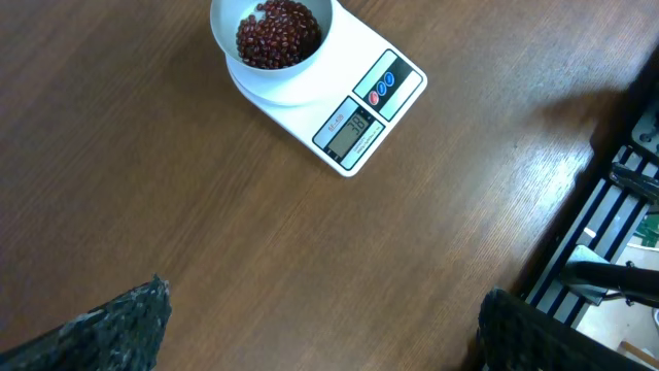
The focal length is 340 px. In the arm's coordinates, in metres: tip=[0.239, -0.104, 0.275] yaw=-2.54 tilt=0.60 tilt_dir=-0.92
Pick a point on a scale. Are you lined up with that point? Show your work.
Scale: pixel (340, 103)
Spot straight below the gripper: (335, 250)
Error right in the picture ≈ 0.004 m
Error up in the picture ≈ 0.165 m
Picture right, in the arm's axes = (cos(yaw), sin(yaw)) = (cos(-2.54), sin(-2.54)) = (-0.824, -0.566)
Picture up, in the arm's axes = (-sin(yaw), cos(yaw)) = (0.566, -0.824)
Move = error right * picture right + error up * picture up = 0.004 * (-0.824, -0.566) + 0.165 * (0.566, -0.824) = (0.090, -0.138) m
Goal = tip + move = (0.239, -0.104) + (0.090, -0.138) = (0.329, -0.242) m
Length of the move = sqrt(0.090^2 + (-0.138)^2) = 0.165 m
Lined up (within 0.02 m)? 0.165 >= 0.02, so no
